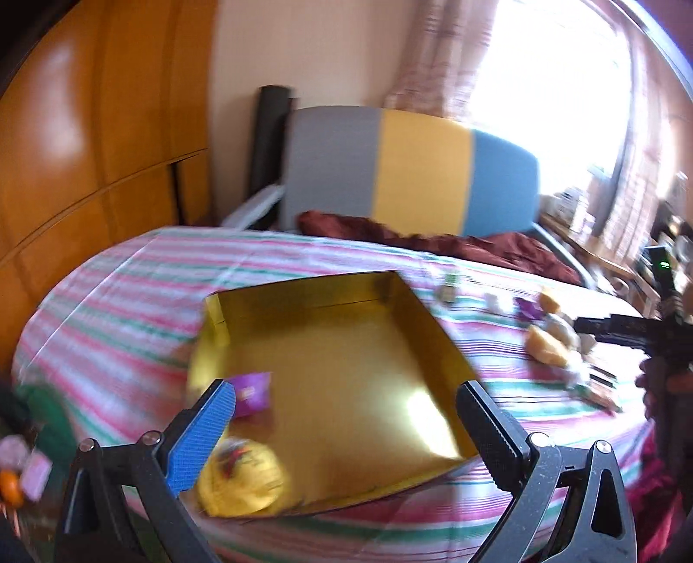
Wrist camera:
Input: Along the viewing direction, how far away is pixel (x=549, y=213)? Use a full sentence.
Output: From the viewpoint of this photo, pixel (x=549, y=213) is 114.3 cm away.
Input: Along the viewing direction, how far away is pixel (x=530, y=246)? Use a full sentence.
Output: From the viewpoint of this photo, pixel (x=530, y=246) is 69.0 cm away.
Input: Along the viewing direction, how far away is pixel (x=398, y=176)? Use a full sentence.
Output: From the viewpoint of this photo, pixel (x=398, y=176) is 93.1 cm away.
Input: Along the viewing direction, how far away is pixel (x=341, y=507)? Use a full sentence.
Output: From the viewpoint of this photo, pixel (x=341, y=507) is 15.4 cm away.
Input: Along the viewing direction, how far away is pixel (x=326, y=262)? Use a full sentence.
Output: From the viewpoint of this photo, pixel (x=326, y=262) is 49.1 cm away.
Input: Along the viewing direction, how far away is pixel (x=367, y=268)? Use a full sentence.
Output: From the viewpoint of this photo, pixel (x=367, y=268) is 48.1 cm away.
